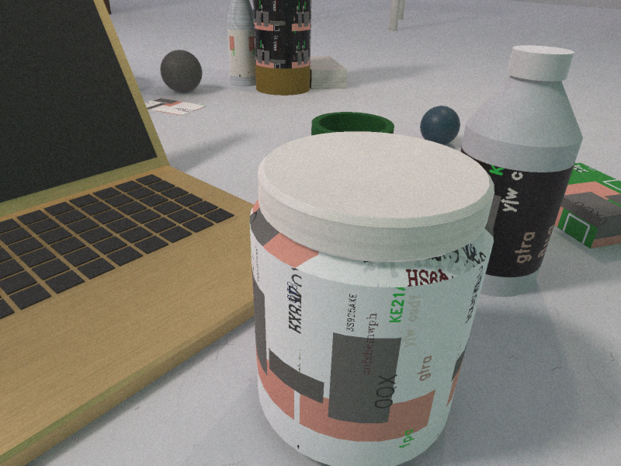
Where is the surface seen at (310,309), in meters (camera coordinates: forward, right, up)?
(0.146, 0.000, -0.024)

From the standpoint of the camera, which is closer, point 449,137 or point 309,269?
point 309,269

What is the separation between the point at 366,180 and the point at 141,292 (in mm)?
168

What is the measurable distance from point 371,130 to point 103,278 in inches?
14.51

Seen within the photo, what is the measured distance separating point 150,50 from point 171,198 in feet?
2.70

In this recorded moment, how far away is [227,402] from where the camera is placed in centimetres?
21.2

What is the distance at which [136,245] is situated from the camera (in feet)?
1.00

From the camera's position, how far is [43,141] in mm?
359

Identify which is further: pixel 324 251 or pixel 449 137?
pixel 449 137

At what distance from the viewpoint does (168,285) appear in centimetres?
26.9

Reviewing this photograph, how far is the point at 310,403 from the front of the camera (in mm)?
167

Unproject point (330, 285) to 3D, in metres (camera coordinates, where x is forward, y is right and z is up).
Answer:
(0.138, 0.006, -0.016)

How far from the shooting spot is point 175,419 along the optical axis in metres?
0.20

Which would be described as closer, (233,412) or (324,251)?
(324,251)

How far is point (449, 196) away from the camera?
142 millimetres

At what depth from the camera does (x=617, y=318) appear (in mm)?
271

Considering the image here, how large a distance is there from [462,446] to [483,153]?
0.493 ft
